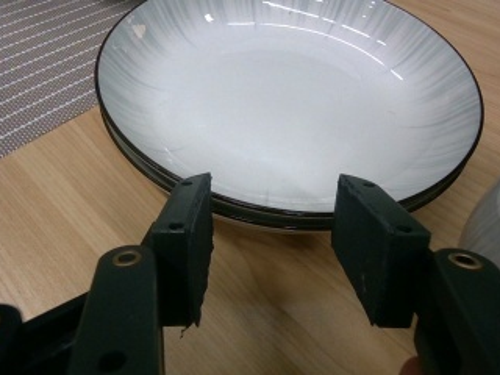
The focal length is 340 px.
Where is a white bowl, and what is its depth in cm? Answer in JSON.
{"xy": [278, 94], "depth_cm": 19.1}
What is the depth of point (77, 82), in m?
0.20
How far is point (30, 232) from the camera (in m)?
0.14
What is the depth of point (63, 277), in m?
0.14
